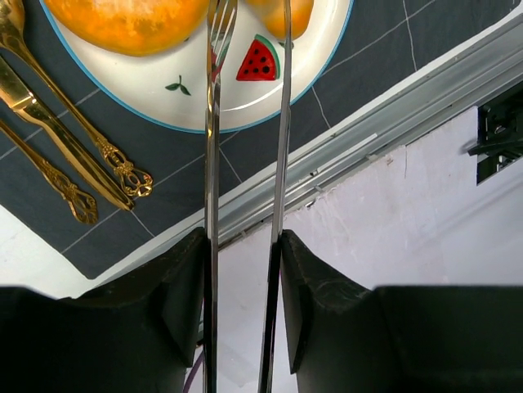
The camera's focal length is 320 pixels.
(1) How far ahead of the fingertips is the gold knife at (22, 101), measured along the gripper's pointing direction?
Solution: 10.7 cm
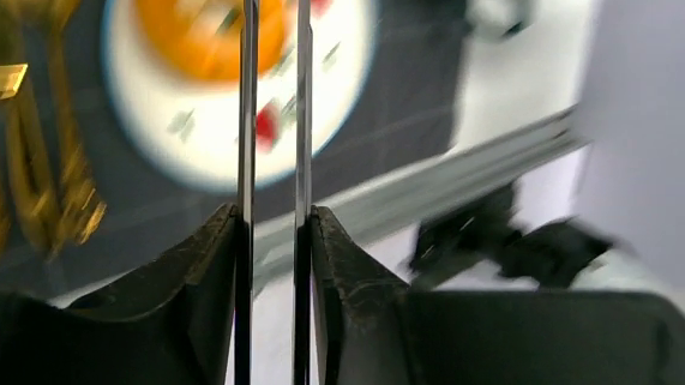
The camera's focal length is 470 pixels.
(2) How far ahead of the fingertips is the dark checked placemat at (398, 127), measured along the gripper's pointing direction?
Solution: 23.2 cm
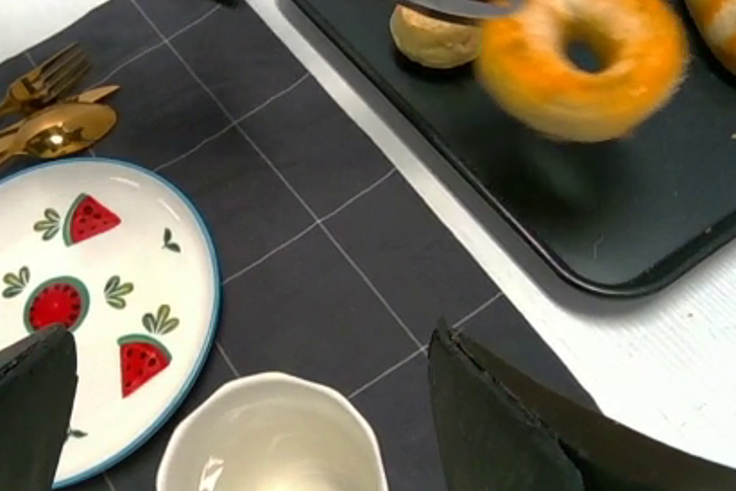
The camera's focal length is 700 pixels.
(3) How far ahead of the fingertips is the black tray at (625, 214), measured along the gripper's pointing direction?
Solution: 18.2 cm
